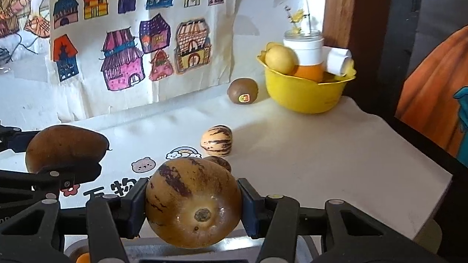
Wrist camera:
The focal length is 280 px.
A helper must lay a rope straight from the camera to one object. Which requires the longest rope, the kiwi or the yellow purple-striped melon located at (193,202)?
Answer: The kiwi
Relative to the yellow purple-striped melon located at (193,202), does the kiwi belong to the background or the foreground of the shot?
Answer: The background
